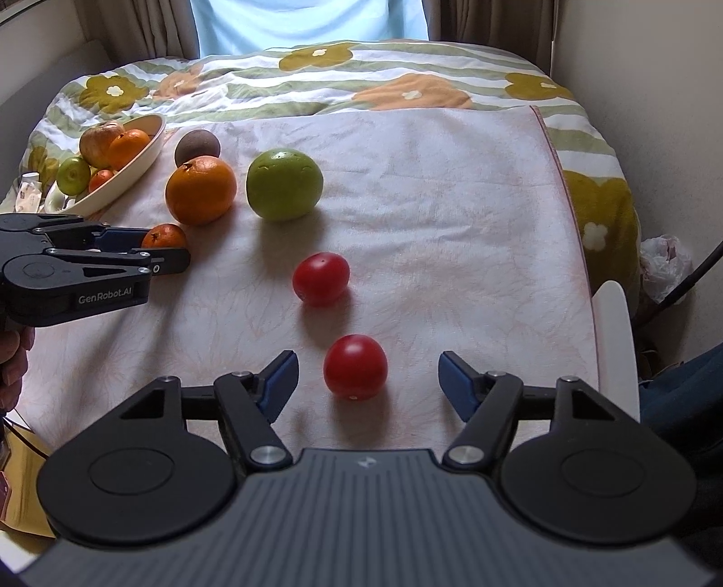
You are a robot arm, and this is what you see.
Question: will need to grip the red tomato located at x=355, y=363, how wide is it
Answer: 0.031 m.

